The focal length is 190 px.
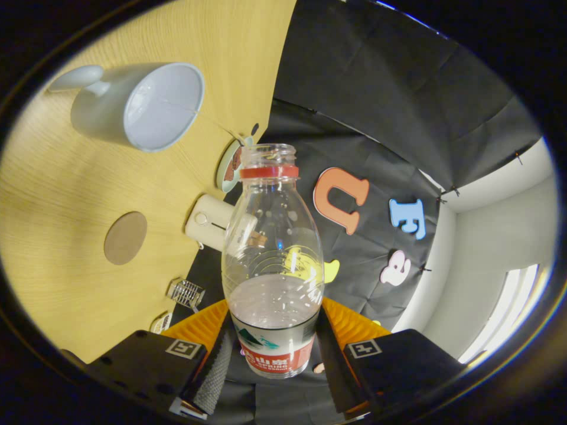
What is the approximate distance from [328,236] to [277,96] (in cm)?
89.0

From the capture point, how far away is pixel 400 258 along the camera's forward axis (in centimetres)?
105.5

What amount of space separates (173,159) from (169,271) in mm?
366

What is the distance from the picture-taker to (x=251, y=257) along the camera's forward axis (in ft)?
0.290

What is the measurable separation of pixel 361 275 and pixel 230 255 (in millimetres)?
1042

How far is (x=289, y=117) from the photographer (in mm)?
924

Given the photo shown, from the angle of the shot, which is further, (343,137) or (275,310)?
(343,137)

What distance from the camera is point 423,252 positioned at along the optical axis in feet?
3.746

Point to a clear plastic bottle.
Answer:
(271,254)

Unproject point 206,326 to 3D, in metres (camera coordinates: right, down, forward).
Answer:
(-0.043, 0.074, 0.085)

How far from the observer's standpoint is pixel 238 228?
93 mm

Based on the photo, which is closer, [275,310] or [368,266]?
[275,310]

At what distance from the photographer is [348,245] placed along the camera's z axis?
93.5cm

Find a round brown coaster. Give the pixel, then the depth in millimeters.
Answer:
(125, 238), 242 millimeters

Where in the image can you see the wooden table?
(63, 260)

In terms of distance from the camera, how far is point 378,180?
104.5cm

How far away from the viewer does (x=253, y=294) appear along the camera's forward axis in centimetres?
8.7

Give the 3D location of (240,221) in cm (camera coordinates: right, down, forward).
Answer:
(-2.1, 0.5, 9.3)

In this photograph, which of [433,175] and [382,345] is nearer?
[382,345]

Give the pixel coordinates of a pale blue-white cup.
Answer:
(143, 105)
